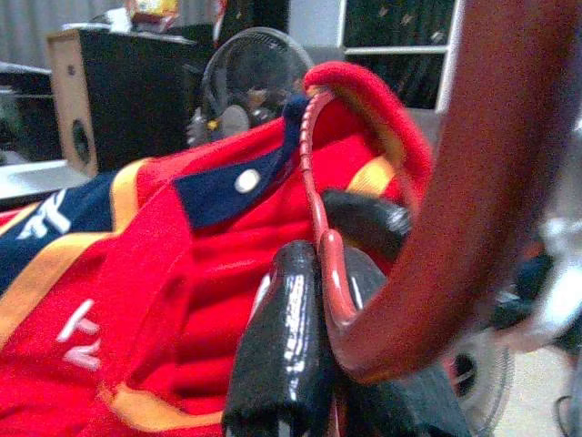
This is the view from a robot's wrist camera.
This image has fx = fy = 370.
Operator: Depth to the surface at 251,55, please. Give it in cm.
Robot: 87.0 centimeters
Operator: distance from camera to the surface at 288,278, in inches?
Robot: 2.9 inches
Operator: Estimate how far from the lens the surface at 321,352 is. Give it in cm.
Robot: 6.0 centimeters
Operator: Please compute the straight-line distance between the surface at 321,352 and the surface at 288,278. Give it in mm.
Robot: 17 millimeters
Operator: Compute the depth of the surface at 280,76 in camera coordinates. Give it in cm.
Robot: 85.6 centimeters
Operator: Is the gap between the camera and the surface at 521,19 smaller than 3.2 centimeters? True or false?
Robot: false
